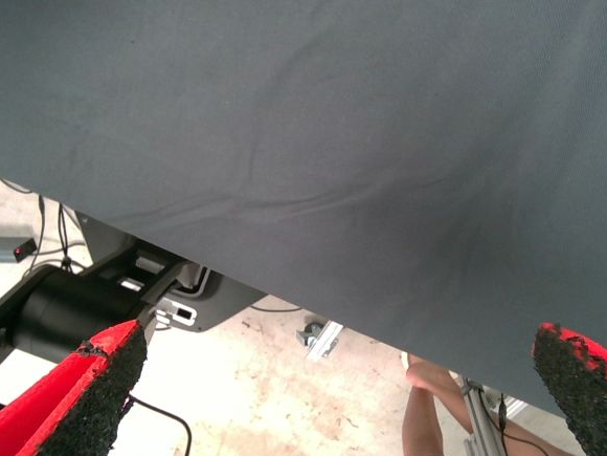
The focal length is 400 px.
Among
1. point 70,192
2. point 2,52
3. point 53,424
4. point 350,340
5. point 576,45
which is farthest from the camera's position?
point 350,340

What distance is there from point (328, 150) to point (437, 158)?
6.7 centimetres

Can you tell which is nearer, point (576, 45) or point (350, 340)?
point (576, 45)

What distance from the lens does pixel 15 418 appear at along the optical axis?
0.06 metres

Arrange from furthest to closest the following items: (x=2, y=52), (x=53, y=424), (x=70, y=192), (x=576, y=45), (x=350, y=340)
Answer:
(x=350, y=340) → (x=70, y=192) → (x=2, y=52) → (x=576, y=45) → (x=53, y=424)

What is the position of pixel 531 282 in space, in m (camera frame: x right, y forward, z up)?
(0.154, 0.269, -0.037)

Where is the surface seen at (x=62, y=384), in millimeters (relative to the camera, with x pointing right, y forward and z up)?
(-44, 72, -28)

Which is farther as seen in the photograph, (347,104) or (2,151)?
(2,151)

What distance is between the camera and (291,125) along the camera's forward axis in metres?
0.24

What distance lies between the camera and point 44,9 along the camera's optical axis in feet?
0.75

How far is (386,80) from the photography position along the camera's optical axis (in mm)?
227

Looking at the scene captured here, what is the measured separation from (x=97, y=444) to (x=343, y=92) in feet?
0.68

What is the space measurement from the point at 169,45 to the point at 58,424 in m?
0.22

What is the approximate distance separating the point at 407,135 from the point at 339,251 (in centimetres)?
8.7

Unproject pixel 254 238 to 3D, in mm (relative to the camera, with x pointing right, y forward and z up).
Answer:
(-33, 274, -7)

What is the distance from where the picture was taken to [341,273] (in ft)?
0.92

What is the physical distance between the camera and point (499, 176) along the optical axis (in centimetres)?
24.2

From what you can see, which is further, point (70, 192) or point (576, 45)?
point (70, 192)

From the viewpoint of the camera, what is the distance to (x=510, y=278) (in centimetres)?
27.0

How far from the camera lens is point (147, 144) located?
0.26 metres

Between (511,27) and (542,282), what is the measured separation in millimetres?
163

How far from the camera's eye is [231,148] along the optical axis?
0.25 metres

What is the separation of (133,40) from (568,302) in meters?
0.33
